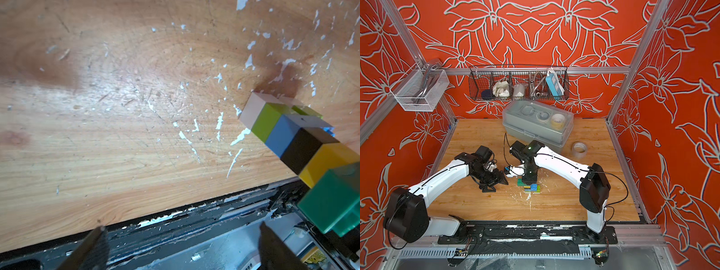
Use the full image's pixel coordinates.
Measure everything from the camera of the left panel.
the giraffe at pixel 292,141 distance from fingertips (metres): 0.12
